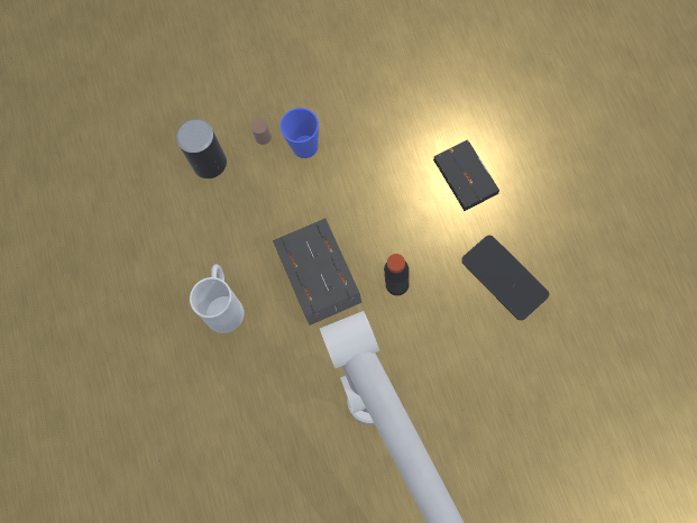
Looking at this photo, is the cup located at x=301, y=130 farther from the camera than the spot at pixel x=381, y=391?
Yep
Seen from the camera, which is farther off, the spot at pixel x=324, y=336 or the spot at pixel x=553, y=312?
That's the spot at pixel x=553, y=312.
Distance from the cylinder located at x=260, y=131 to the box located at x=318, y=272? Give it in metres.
It comes to 0.30 meters.
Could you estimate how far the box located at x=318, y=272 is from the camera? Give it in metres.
I'd say 1.45 meters.
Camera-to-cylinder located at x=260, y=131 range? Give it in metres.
It's roughly 1.56 meters from the lens.
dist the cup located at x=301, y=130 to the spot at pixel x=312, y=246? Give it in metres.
About 0.25 meters apart.
